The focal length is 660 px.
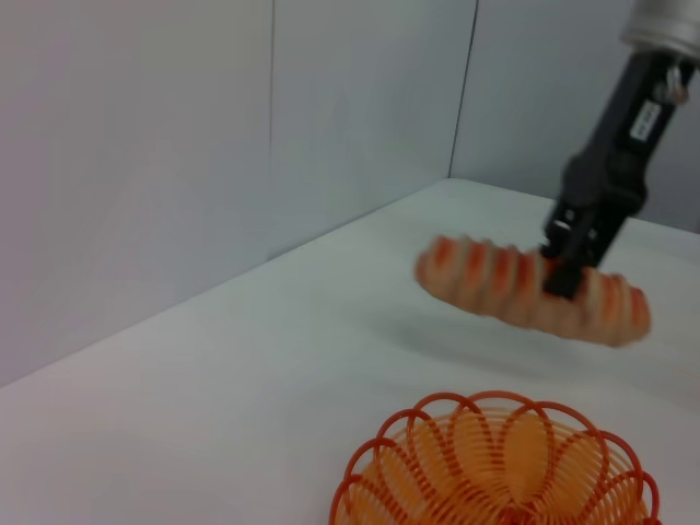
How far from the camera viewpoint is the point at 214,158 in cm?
50.4

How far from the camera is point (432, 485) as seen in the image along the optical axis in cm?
33.5

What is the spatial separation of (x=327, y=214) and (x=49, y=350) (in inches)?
12.19

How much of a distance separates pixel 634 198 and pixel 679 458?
0.512 ft

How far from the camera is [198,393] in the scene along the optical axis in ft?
1.383

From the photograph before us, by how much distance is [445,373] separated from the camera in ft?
1.515

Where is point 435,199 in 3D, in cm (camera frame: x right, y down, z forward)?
(11.3, -8.0, 80.6)

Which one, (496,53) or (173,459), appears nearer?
(173,459)

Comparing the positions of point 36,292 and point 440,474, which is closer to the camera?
point 440,474

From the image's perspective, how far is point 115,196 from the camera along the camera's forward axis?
17.25 inches

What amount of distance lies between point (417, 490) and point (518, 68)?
24.93 inches

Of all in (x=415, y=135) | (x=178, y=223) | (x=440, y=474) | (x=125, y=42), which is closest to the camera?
(x=440, y=474)

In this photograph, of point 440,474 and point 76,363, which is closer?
point 440,474

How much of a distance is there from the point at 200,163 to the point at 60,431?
21.1cm

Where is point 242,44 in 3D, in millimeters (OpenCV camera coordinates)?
(-74, -163, 494)

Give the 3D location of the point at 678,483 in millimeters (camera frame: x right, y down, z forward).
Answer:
(188, 123, 377)

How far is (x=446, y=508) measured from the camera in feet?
1.083

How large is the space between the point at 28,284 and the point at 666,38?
1.283 feet

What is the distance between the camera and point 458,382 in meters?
0.453

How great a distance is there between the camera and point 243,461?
369mm

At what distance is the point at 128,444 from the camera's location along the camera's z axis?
375 millimetres

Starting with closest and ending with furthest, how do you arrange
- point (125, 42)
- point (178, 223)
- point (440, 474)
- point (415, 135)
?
point (440, 474) → point (125, 42) → point (178, 223) → point (415, 135)

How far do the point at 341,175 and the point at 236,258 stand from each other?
15.9cm
